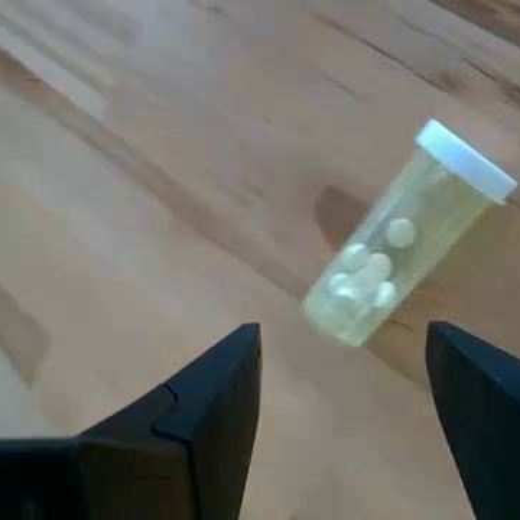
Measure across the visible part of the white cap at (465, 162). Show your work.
True size ~ 2.8 cm
Endpoints: (422, 129), (507, 194)
Size in pixels = sqrt((507 - 422)**2 + (194 - 129)**2) = 107 px
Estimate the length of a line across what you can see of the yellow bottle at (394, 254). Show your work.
True size ~ 6.5 cm
Endpoints: (332, 336), (474, 150)
Size in pixels = sqrt((474 - 332)**2 + (336 - 150)**2) = 234 px
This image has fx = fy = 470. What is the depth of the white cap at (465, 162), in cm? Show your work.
Distance = focal length * true size / size in pixels = 470 * 2.8 / 107 = 12.3 cm
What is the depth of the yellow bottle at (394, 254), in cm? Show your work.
Distance = focal length * true size / size in pixels = 470 * 6.5 / 234 = 13.1 cm
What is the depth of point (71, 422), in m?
0.208
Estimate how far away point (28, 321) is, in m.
0.210
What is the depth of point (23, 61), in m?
0.191
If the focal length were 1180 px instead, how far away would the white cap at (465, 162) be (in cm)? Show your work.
Distance = focal length * true size / size in pixels = 1180 * 2.8 / 107 = 30.9 cm
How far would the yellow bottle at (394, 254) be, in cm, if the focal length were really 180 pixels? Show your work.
Distance = focal length * true size / size in pixels = 180 * 6.5 / 234 = 5.0 cm
